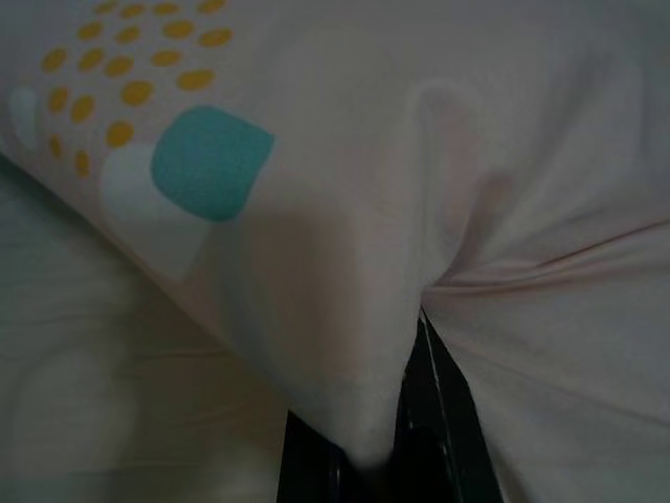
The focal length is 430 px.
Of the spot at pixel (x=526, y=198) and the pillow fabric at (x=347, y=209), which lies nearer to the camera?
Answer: Comparing how far the spot at pixel (x=526, y=198) and the pillow fabric at (x=347, y=209) are from the camera, the nearer is the pillow fabric at (x=347, y=209).
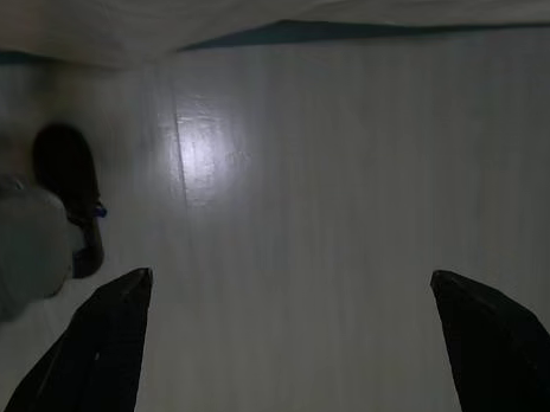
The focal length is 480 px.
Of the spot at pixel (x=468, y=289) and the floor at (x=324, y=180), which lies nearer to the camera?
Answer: Comparing how far the spot at pixel (x=468, y=289) and the floor at (x=324, y=180) are from the camera, the nearer is the spot at pixel (x=468, y=289).
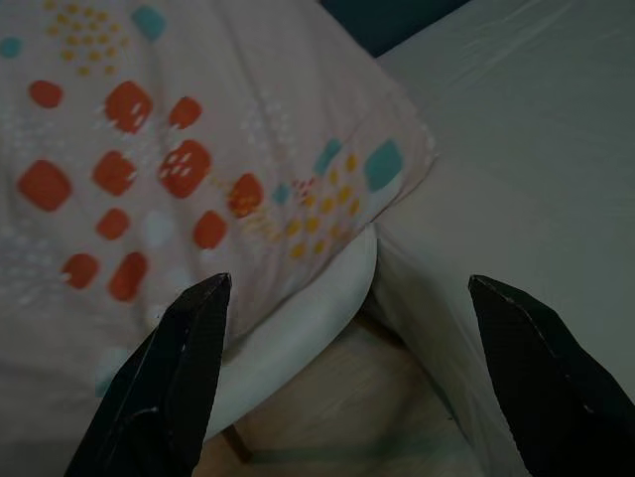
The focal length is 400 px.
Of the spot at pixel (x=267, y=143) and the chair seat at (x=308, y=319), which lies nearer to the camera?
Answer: Comparing how far the spot at pixel (x=267, y=143) and the chair seat at (x=308, y=319) are from the camera, the nearer is the spot at pixel (x=267, y=143).
